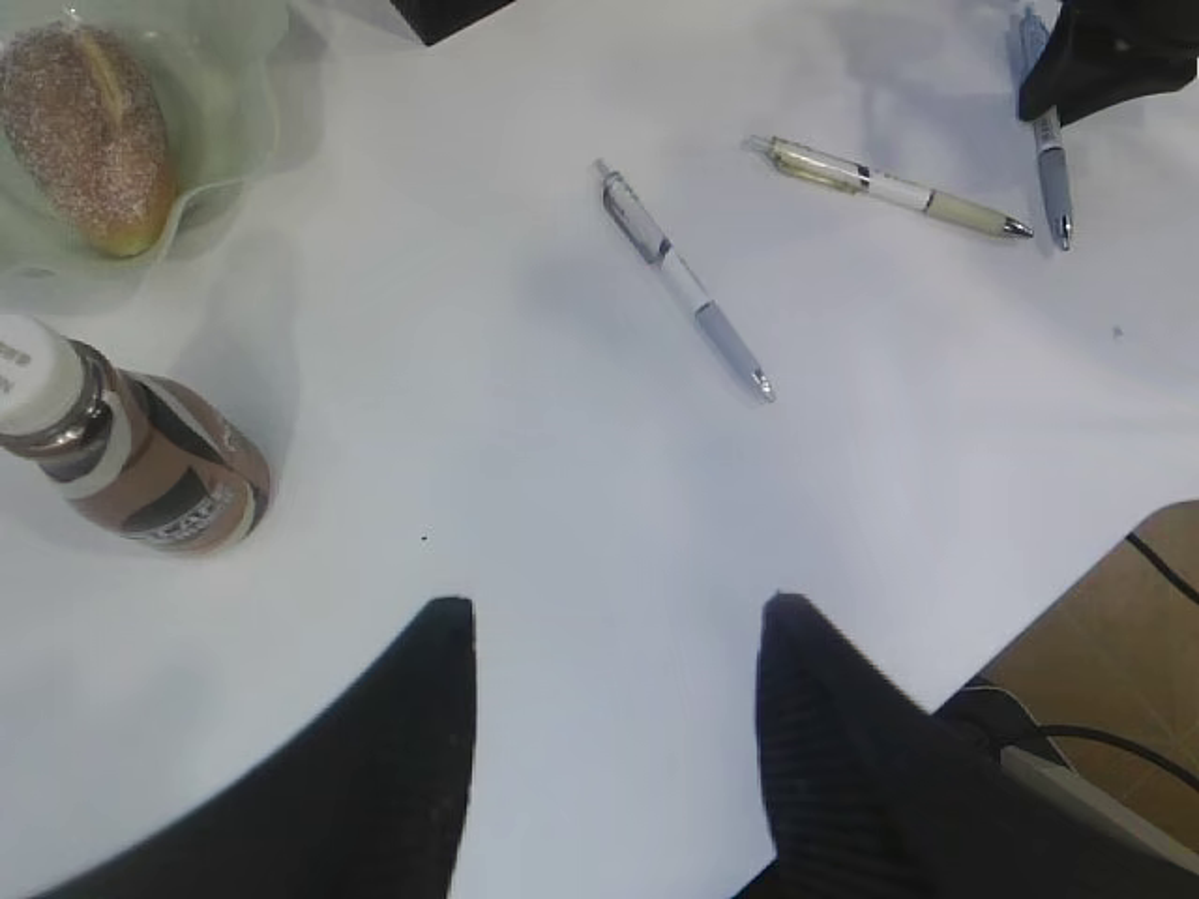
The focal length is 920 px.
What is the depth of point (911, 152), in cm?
48.3
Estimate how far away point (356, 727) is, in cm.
8.5
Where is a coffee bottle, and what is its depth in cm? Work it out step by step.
Location: (139, 454)
Edges: (86, 517), (149, 377)
Apparent span = √((149 − 86)² + (517 − 377)²) = 154 px
Real span ≈ 5.2 cm
Distance from the camera = focal length × real span / apparent span = 920 × 5.2 / 154 = 31.1 cm
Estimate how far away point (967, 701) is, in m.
1.000
